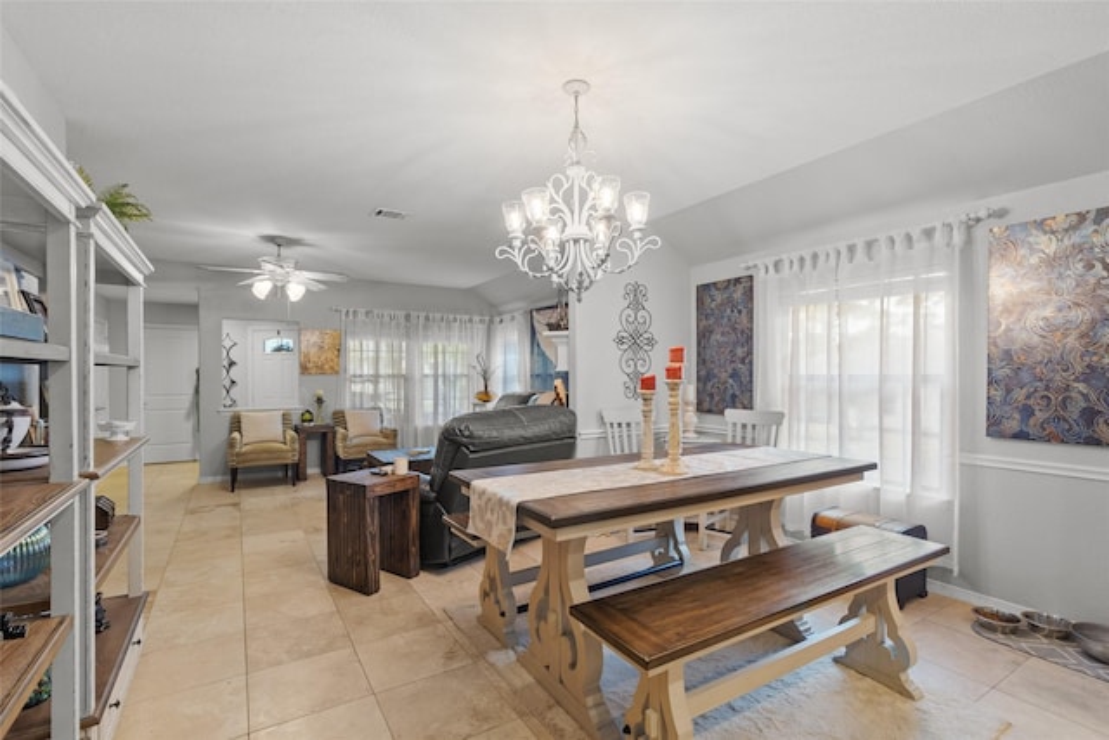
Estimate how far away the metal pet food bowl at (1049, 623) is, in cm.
252.0
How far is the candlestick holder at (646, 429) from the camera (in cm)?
238.4
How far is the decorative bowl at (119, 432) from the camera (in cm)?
214.8
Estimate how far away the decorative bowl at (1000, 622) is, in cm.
259.4
